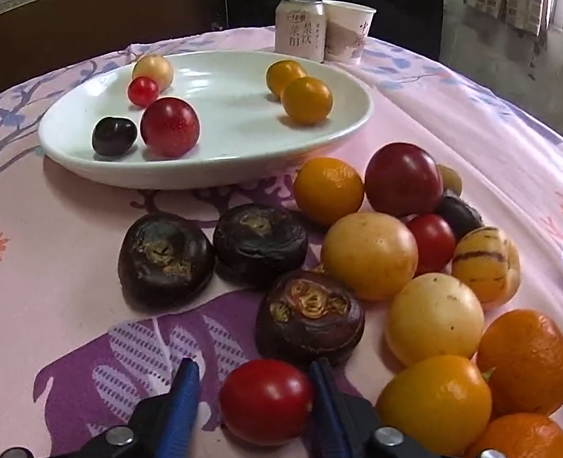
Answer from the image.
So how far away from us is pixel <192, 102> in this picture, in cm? 30.5 cm
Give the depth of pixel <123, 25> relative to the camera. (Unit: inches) 35.3 in
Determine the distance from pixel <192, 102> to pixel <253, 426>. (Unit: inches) 11.1 in
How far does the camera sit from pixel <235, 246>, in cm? 14.9 cm
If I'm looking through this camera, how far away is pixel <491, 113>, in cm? 34.9 cm
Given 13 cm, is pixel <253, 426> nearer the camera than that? Yes
